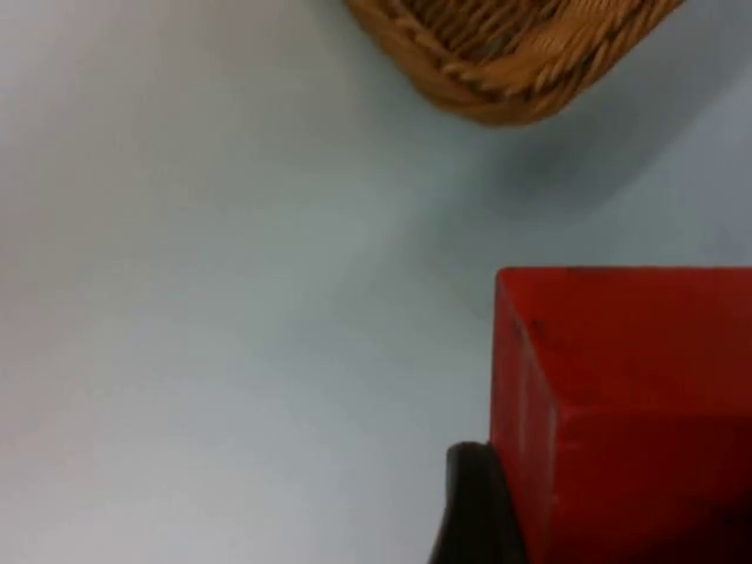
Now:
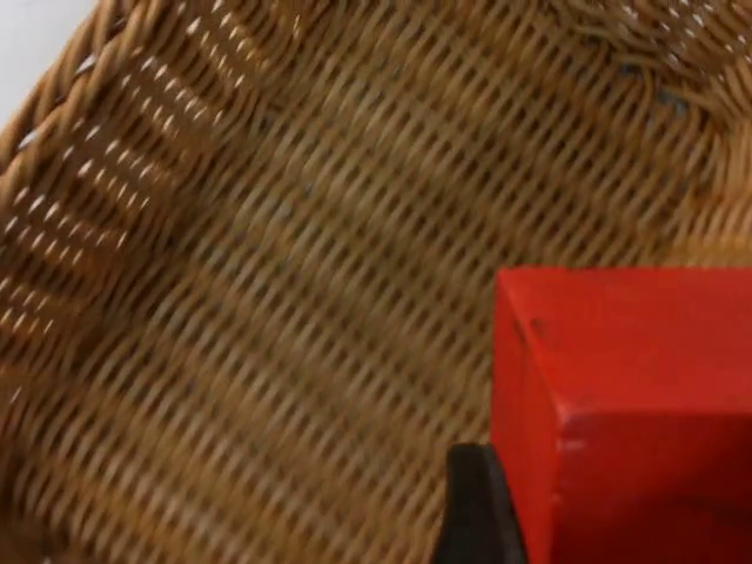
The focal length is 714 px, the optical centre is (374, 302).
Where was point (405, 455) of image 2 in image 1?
out of view
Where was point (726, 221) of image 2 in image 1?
out of view
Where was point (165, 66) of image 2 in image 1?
out of view
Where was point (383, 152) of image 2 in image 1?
out of view
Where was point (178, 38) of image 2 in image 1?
out of view
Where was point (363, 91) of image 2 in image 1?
out of view
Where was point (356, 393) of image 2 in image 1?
out of view
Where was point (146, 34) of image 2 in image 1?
out of view
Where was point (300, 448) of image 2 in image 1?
out of view
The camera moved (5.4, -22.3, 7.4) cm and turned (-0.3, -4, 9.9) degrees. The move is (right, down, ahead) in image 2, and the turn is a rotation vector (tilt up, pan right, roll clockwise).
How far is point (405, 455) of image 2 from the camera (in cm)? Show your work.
Same point in image 1: out of view, so can't triangulate
Depth ≈ 22.3 cm
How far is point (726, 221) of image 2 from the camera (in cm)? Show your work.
Same point in image 1: out of view, so can't triangulate
Depth ≈ 22.2 cm
